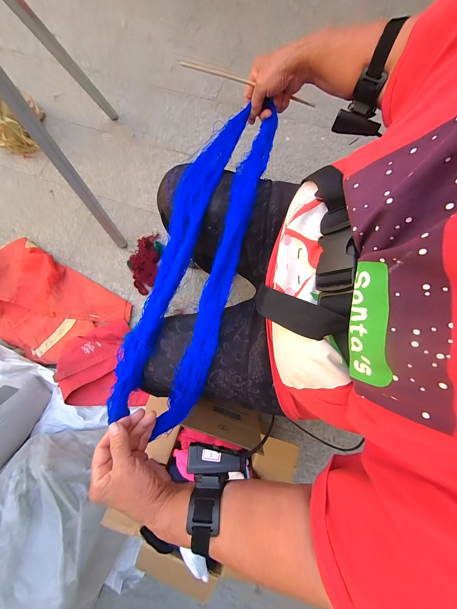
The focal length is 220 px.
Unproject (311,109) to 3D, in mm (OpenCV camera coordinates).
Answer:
(388, -912, 1007)

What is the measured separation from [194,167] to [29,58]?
152.1 cm

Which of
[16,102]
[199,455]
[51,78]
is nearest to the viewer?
[199,455]

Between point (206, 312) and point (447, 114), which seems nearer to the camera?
point (447, 114)

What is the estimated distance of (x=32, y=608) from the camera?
1.382 feet

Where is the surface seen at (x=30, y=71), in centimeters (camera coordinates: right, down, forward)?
(-95.1, -112.3, 103.5)

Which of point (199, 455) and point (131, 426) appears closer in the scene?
point (199, 455)

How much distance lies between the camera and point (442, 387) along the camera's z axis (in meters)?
0.12

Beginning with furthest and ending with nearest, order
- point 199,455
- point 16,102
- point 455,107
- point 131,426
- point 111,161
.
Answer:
1. point 111,161
2. point 16,102
3. point 131,426
4. point 199,455
5. point 455,107

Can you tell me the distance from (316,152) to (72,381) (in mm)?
1315

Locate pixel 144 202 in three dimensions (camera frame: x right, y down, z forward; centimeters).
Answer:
(-35.2, -42.7, 89.7)

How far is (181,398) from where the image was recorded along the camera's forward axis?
12.95 inches

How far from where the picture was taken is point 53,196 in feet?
3.04

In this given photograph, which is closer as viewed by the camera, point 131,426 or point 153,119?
point 131,426

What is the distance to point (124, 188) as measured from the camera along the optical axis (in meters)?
0.90

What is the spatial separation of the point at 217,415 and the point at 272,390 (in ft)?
0.86

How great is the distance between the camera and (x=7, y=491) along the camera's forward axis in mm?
505

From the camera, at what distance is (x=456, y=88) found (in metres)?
0.14

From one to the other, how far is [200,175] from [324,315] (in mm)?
315

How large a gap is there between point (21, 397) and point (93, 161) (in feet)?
3.10

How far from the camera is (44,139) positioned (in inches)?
21.42

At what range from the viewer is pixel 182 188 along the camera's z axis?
0.36m

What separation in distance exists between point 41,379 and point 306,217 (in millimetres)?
956
